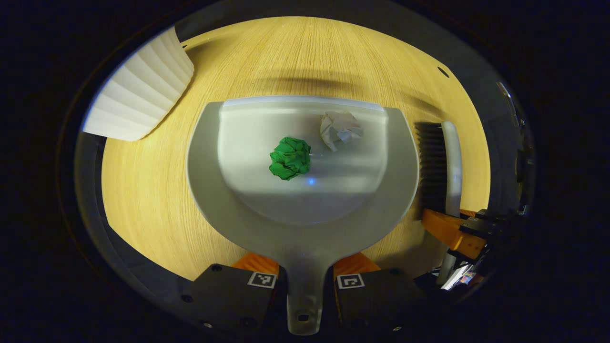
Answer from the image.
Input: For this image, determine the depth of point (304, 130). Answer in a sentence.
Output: Point (304, 130) sits about 15.4 centimetres away.
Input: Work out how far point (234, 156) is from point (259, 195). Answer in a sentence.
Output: It comes to 5.6 centimetres.
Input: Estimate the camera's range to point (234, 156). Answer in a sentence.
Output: That's 15.2 centimetres.
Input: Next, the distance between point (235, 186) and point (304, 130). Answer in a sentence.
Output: My estimate is 10.0 centimetres.
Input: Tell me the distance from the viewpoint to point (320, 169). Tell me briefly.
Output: Around 15.4 centimetres.
